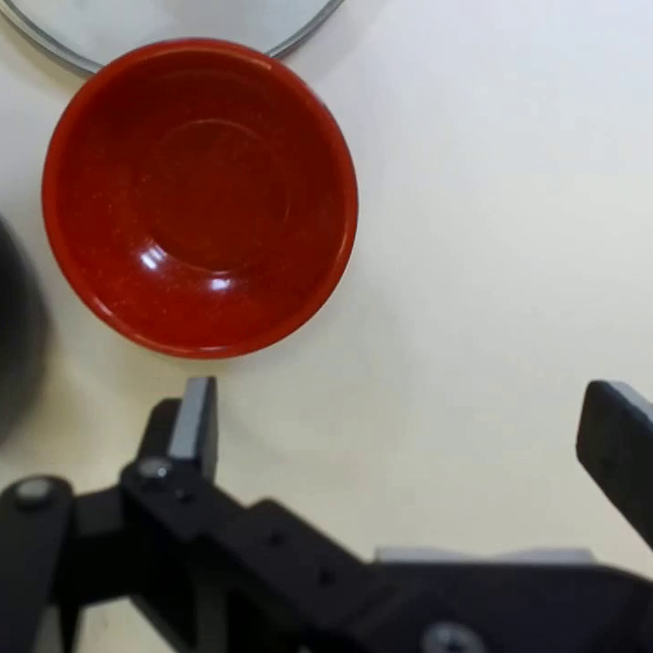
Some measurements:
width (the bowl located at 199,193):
15 cm
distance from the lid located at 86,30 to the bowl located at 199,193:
11 cm
